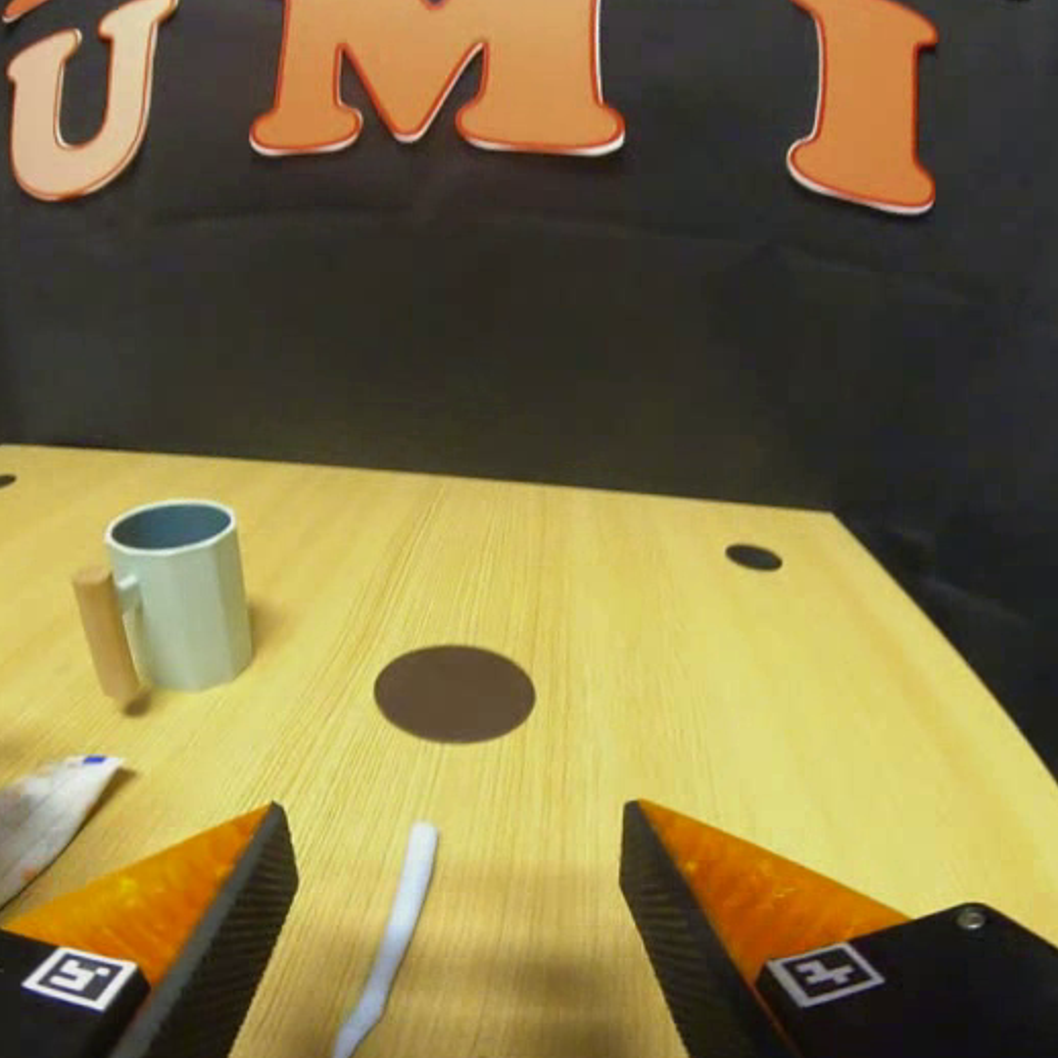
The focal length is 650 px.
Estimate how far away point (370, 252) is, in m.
0.60
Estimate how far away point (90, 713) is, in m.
0.31
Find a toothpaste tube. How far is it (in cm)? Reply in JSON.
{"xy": [5, 840], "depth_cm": 20.7}
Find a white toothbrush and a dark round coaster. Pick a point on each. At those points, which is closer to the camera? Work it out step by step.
White toothbrush: pixel (405, 911), depth ≈ 21.2 cm
Dark round coaster: pixel (450, 693), depth ≈ 35.4 cm
Depths: 21.2 < 35.4
Answer: white toothbrush
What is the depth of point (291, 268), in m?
0.62
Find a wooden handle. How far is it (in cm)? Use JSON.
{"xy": [94, 591], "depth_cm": 26.8}
